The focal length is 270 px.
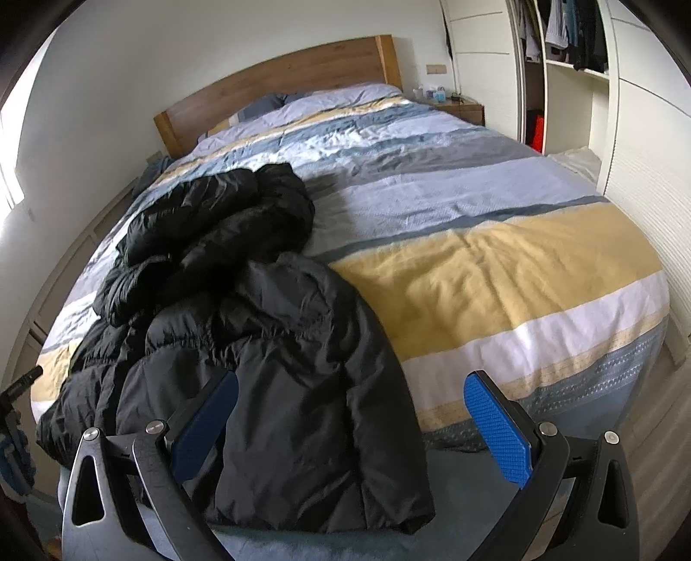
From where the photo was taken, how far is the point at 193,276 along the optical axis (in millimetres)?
288

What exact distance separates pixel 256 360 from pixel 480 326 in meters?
0.218

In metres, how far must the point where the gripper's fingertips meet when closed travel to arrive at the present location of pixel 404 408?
0.065

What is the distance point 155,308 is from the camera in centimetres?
27.7

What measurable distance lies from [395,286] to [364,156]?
438 millimetres

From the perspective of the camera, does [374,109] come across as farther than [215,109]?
No

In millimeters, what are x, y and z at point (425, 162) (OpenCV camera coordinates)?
(156, -281, 498)

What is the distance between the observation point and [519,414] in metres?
0.071

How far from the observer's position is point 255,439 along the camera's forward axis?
0.146 m

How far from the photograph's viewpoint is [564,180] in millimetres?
373

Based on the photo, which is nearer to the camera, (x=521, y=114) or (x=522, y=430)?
(x=522, y=430)

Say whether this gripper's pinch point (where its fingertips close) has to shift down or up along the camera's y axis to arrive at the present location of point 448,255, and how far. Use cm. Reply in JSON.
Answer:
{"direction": "up", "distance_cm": 8.7}

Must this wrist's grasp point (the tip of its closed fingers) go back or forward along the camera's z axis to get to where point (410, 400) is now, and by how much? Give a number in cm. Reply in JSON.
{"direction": "forward", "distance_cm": 4.7}

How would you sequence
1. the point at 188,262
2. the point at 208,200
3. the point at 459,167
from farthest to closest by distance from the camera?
the point at 459,167 > the point at 208,200 > the point at 188,262

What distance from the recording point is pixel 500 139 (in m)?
0.530

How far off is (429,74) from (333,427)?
7.412ft

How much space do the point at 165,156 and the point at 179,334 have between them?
6.699 feet

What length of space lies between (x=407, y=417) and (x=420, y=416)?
5.7 centimetres

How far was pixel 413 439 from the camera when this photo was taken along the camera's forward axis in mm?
150

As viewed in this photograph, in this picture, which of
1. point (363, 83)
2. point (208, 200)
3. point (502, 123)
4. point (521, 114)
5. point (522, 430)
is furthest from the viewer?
point (363, 83)

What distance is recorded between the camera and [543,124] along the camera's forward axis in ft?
3.186

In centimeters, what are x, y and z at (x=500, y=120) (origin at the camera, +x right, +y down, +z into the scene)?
(96.0, -112.4, 123.0)

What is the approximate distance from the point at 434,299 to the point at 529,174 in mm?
384

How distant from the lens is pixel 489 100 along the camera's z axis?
123.5cm

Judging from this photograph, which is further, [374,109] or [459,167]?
[374,109]

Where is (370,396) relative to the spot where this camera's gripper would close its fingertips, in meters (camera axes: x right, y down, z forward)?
(0.012, 0.032, 0.040)

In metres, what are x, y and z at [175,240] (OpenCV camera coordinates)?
(-0.248, -0.078, 0.311)
